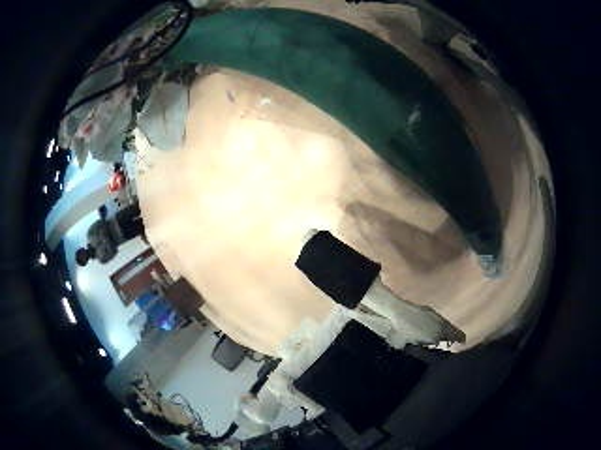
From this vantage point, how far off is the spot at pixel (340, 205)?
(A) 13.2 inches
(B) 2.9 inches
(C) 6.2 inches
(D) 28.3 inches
(B)

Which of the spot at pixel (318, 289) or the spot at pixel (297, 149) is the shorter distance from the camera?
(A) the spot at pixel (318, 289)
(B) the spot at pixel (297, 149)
(B)

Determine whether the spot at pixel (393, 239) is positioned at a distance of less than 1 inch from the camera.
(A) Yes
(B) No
(B)

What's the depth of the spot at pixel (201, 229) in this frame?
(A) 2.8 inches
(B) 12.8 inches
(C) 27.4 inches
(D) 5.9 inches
(D)

